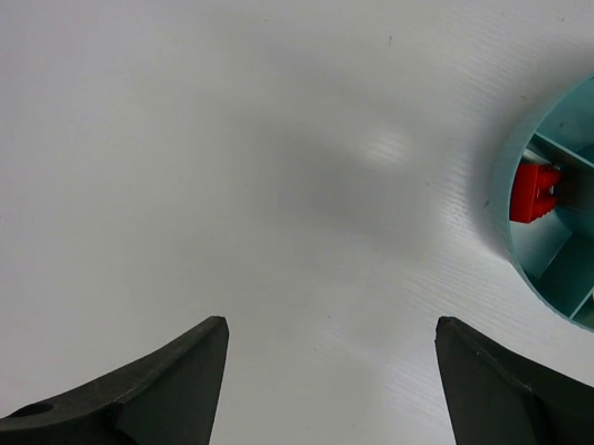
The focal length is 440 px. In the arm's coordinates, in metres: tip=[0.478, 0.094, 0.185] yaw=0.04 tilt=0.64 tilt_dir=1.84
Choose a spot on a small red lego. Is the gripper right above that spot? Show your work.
Small red lego: at (533, 197)
Where the gripper would land: (375, 231)
Gap right in the image ≈ 0.091 m
Gap up in the image ≈ 0.034 m
Image right, in the arm's axes = (cos(yaw), sin(yaw)) = (cos(0.04), sin(0.04)) = (0.999, 0.040)
Image up, in the arm's axes = (-sin(yaw), cos(yaw)) = (-0.040, 0.999)
Move = gap right · image right + gap up · image up = 0.091 · (0.999, 0.040) + 0.034 · (-0.040, 0.999) = (0.090, 0.038) m
New position = tip + move = (0.478, 0.094) + (0.090, 0.038) = (0.568, 0.132) m
Distance to move = √(0.090² + 0.038²) = 0.098 m
Lined up (within 0.02 m)? 0.098 ≥ 0.02, so no
